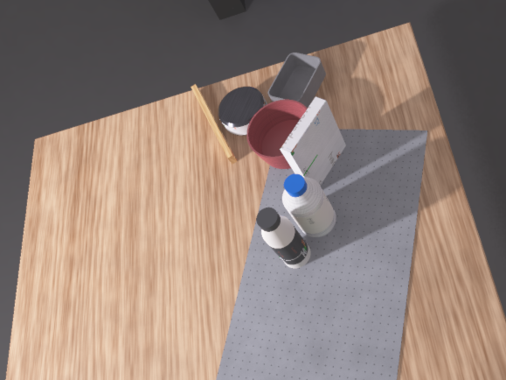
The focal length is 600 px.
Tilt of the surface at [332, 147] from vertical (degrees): 0 degrees
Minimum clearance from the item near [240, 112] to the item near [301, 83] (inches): 0.4 inches
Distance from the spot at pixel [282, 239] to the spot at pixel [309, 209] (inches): 2.3 inches
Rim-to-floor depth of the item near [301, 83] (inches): 1.4 inches
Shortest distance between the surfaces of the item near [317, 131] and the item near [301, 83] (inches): 3.5 inches
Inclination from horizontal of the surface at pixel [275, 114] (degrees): 81 degrees
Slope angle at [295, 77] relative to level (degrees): 1 degree
